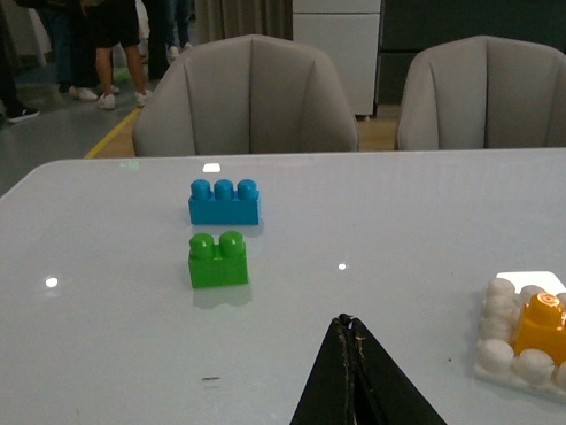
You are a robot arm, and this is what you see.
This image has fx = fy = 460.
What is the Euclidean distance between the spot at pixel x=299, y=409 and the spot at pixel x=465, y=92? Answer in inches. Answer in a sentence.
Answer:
It comes to 42.9 inches.
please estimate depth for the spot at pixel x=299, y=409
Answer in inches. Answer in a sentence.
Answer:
I'd say 2.9 inches.
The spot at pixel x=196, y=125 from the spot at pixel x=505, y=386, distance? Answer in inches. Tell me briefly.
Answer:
Approximately 33.4 inches.
